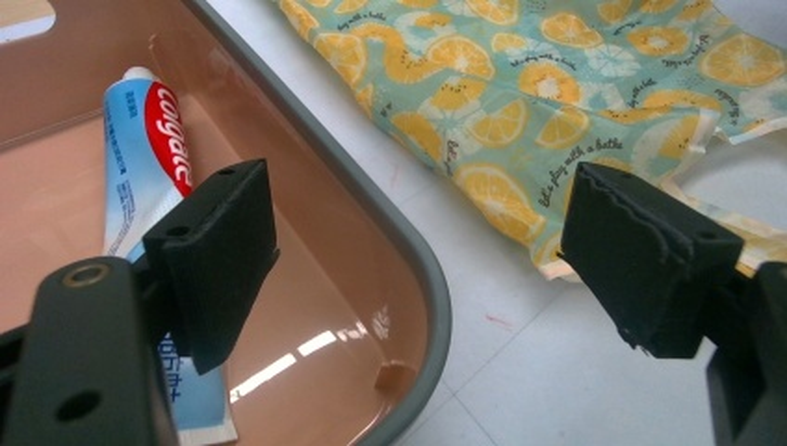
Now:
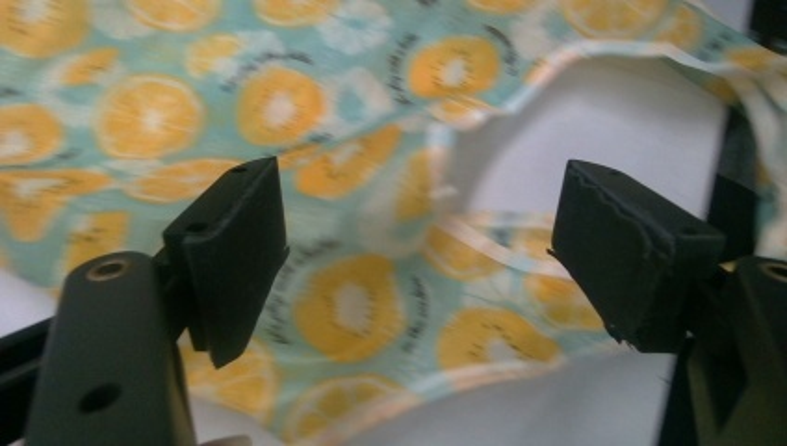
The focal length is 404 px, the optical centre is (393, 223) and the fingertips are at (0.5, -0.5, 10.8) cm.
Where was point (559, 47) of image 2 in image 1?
[780, 116]
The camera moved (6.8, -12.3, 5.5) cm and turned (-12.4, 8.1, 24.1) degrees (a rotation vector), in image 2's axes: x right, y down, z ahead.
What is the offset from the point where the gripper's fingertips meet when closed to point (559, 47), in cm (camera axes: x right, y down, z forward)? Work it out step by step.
Same point in image 1: (780, 116)
Lens distortion: small
With the camera's turn undone = (780, 116) rotated by (12.4, -8.1, -24.1) degrees = (630, -109)
Disparity in y = -109 - 47 = -156 px
Pixels from centre = -109 - 223 = -332 px
Depth = (focal length · move down - pixels from centre · move ahead) / disparity = (404 · (-12.3) - (-332) · 5.5) / (-156) = (-4969.2 - (-1826)) / (-156) = -3143.2 / (-156) = 20.1 cm
Right of the camera = (x - centre x) · depth / focal length = (559 - 393) · 20.1 / 404 = 8.3 cm
Down from the camera = (y - centre y) · depth / focal length = (47 - 223) · 20.1 / 404 = -8.8 cm
From the fingertips = (right, down, depth) - fingertips = (8.3, -8.8, 20.1) - (0.5, -0.5, 10.8) = (7.8, -8.3, 9.3) cm
Between the fingers? no
